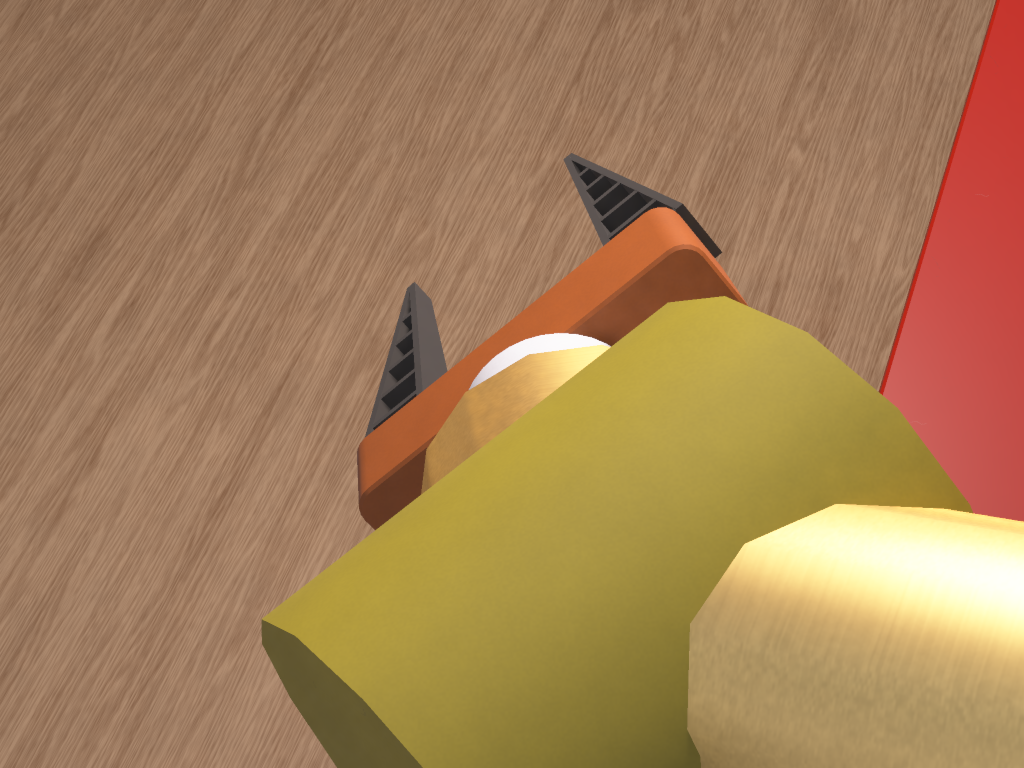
How far off is pixel (802,349) from whoever took this picture? Measure in cm. Roughly is fine.
30

What's the depth to pixel (122,325)? Measure in cm. Roughly is fine.
202

Please compare pixel (433,554) and pixel (692,211) and say which is nearer to the camera.
pixel (433,554)

